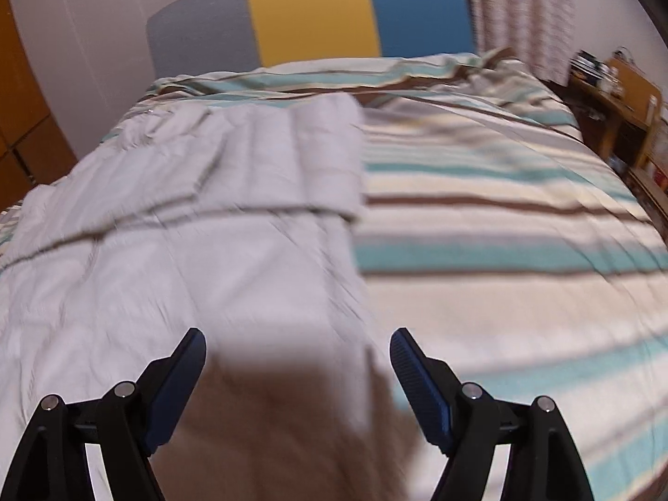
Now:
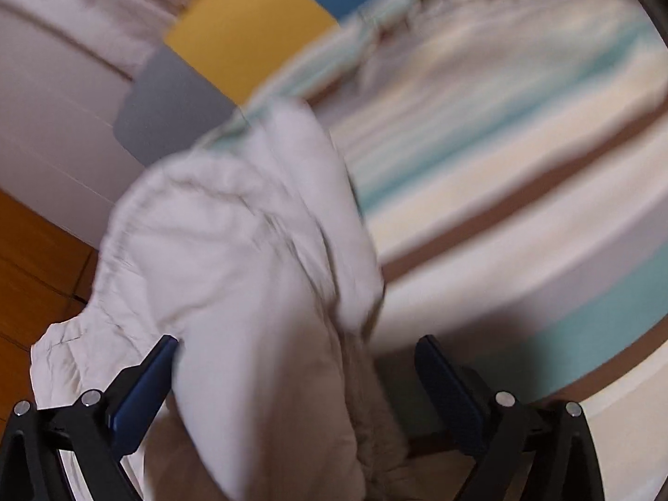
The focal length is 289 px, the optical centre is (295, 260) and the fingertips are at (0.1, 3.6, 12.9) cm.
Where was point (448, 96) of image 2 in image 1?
[432, 141]
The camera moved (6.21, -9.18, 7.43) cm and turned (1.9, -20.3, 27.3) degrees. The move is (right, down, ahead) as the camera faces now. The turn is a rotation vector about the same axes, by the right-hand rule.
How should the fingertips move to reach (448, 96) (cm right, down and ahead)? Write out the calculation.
Match in image 1: (432, 141)
Lens distortion: too large to triangulate
Depth ≈ 15.6 cm
Right of the camera ≈ 10.6 cm
Down from the camera ≈ -11.5 cm
Offset = (right, down, depth) - fingertips = (10.6, -11.5, 15.6) - (0.1, 3.6, 12.9) = (10.5, -15.1, 2.7) cm
Between the fingers? no
